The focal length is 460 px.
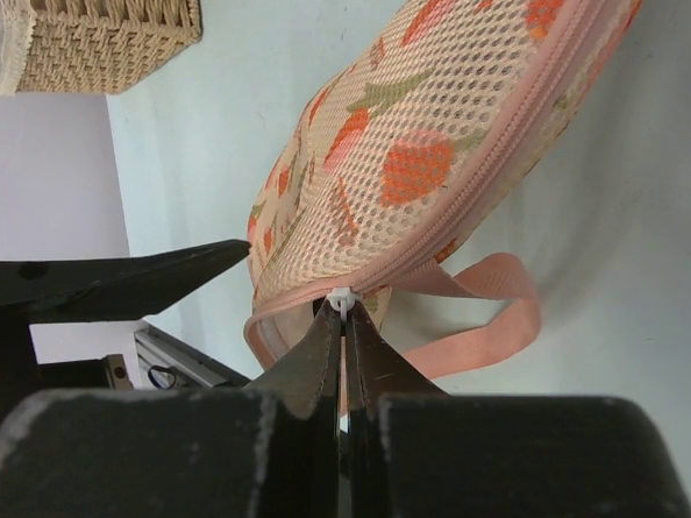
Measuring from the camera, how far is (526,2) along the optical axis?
9.7 cm

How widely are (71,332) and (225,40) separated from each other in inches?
24.57

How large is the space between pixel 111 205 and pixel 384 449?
2.920ft

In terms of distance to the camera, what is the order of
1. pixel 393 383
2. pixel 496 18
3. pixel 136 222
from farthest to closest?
pixel 136 222
pixel 496 18
pixel 393 383

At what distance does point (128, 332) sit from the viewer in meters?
0.85

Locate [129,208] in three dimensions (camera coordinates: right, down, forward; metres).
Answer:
(-0.355, -0.082, 0.747)

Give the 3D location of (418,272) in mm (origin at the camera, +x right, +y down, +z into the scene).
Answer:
(19, 4, 118)

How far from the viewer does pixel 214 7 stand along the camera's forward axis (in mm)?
409

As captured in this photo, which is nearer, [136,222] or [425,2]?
[425,2]

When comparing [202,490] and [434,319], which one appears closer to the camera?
[202,490]

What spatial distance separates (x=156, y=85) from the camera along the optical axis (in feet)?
1.82

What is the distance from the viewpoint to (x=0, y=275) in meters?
0.16

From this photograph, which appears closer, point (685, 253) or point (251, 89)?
point (685, 253)

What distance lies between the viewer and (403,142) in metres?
0.11

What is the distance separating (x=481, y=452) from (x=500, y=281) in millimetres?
180

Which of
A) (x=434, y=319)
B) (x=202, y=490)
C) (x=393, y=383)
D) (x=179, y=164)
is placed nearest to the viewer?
(x=202, y=490)

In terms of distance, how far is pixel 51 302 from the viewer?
0.560 ft

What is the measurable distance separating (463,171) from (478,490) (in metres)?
0.08

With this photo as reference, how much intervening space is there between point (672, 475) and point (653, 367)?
0.18 metres

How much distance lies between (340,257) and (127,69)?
524mm

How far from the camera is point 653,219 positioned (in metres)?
0.17

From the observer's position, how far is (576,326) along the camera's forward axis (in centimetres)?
19.6

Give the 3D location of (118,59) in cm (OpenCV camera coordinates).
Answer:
(-24.5, -21.5, 48.5)
